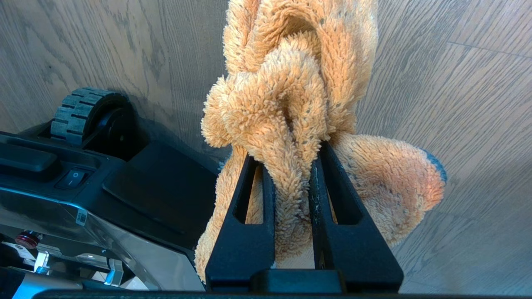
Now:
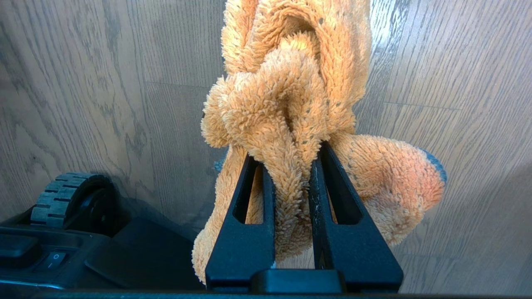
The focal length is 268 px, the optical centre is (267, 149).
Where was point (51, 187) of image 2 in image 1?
[67, 102]
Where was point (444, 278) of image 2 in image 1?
[456, 235]
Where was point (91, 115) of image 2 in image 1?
[103, 24]
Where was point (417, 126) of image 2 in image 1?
[480, 77]
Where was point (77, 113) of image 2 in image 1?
[89, 20]
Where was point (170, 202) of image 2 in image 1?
[188, 128]
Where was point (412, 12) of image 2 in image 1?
out of view
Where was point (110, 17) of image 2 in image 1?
out of view
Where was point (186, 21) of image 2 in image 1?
out of view
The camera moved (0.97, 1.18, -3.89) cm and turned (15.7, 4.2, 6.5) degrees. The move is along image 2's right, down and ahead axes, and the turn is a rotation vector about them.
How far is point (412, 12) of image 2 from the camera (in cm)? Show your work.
Same point in image 1: out of view, so can't triangulate
Estimated depth ≈ 37.6 cm
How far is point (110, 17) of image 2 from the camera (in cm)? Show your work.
Same point in image 1: out of view, so can't triangulate
Estimated depth ≈ 38.7 cm
